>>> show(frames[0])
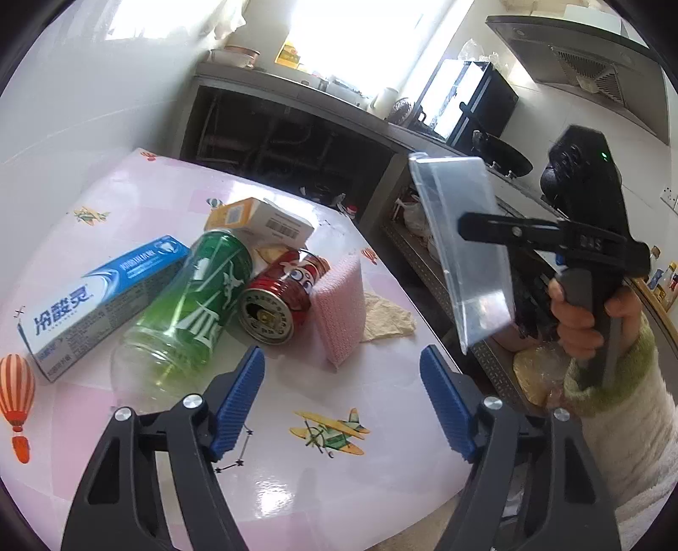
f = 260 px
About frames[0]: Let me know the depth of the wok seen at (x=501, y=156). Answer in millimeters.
About 750 mm.
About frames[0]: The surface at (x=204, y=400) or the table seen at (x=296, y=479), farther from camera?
I think the table seen at (x=296, y=479).
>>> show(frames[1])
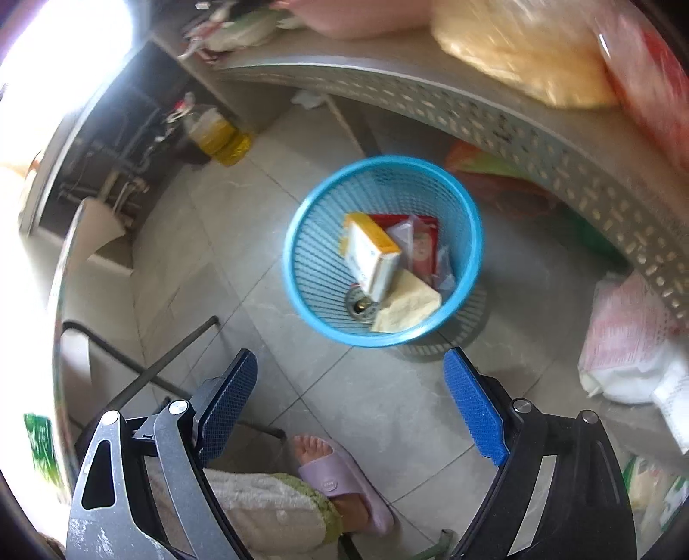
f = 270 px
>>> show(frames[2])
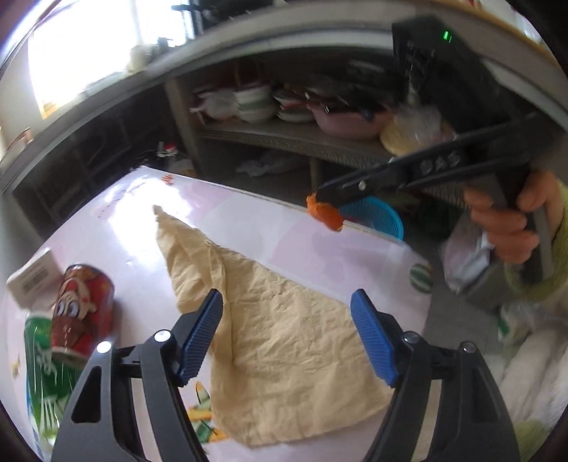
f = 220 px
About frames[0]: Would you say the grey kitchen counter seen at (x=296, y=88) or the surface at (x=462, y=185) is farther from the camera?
The grey kitchen counter seen at (x=296, y=88), it's more distant.
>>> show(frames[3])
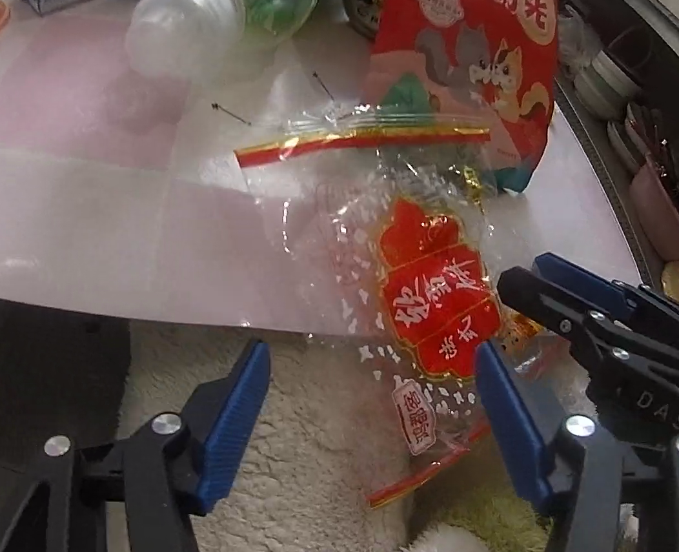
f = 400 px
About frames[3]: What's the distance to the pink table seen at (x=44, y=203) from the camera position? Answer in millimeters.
Roughly 104 mm.
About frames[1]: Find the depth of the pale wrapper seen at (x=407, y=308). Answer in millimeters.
Around 318 mm.
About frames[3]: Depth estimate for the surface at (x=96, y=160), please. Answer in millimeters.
Roughly 119 mm from the viewpoint.
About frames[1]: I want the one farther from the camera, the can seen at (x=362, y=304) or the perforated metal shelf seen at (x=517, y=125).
It would be the can.
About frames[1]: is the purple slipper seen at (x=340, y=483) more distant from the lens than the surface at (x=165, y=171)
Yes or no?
no
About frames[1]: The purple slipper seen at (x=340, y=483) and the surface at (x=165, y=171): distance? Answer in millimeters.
Close to 1599 mm.
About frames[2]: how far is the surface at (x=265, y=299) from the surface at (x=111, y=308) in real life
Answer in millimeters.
Around 156 mm.
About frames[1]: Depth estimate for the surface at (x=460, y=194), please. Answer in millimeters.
Approximately 271 mm.
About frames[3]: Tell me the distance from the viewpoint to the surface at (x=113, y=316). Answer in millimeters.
Its depth is about 102 mm.
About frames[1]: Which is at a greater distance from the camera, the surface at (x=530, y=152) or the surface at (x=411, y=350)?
The surface at (x=411, y=350), by depth.
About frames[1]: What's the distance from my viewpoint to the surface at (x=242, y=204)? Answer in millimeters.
I'd estimate 761 mm.
